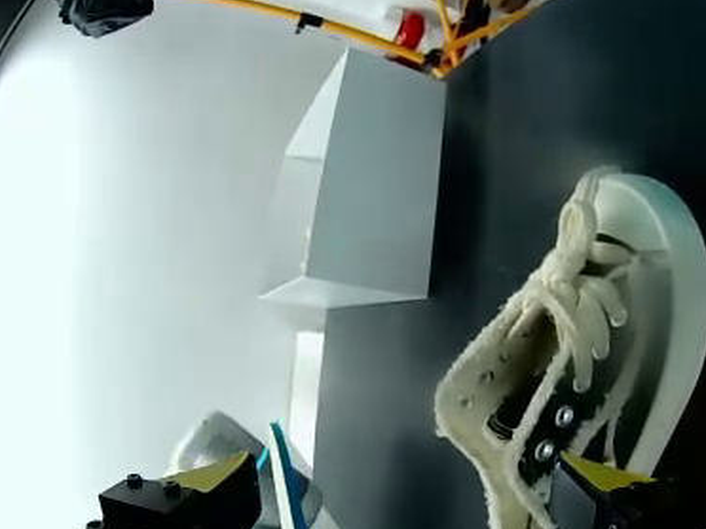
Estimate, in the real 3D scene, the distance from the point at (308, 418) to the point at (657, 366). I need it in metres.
1.31
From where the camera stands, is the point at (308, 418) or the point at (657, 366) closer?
point at (657, 366)
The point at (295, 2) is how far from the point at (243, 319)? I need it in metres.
1.67
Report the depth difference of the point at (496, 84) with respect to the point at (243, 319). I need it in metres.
-1.14
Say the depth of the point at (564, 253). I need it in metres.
0.17
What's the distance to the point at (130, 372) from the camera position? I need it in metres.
1.35
